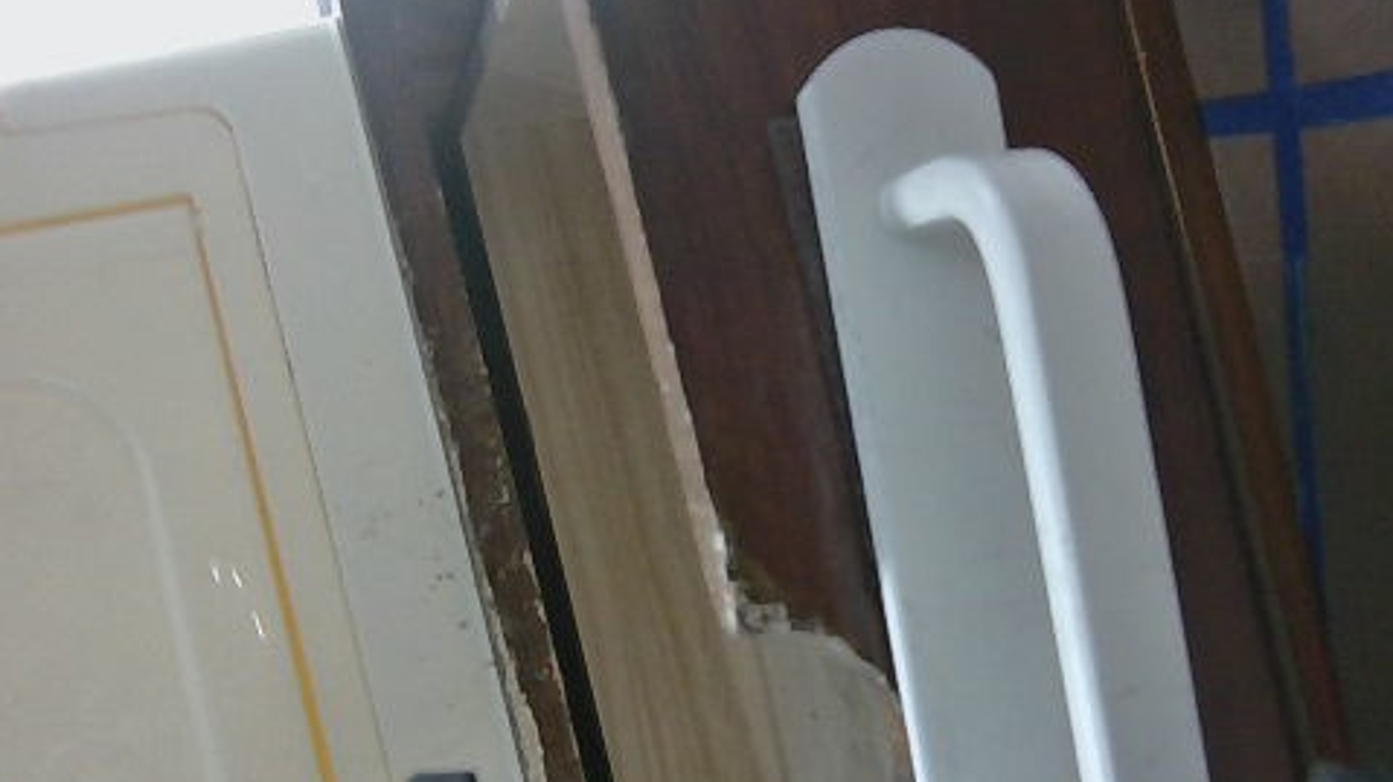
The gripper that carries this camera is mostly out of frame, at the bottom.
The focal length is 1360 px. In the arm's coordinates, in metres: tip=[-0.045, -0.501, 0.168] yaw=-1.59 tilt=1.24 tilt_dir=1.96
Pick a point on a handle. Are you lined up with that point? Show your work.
Handle: pixel (1028, 620)
Where the gripper would land if lowered vertically: (889, 773)
Offset right in the picture ≈ 0.003 m
Offset up in the picture ≈ 0.021 m
Picture right, in the arm's axes = (cos(yaw), sin(yaw)) = (cos(-1.59), sin(-1.59)) = (-0.019, -1.000)
Picture up, in the arm's axes = (-sin(yaw), cos(yaw)) = (1.000, -0.019)
Move = offset right · picture right + offset up · picture up = 0.003 · (-0.019, -1.000) + 0.021 · (1.000, -0.019) = (0.021, -0.003) m
Goal = tip + move = (-0.045, -0.501) + (0.021, -0.003) = (-0.024, -0.504) m
Distance to move = √(0.021² + (-0.003)²) = 0.021 m
Lined up (within 0.02 m)? 0.021 ≥ 0.02, so no
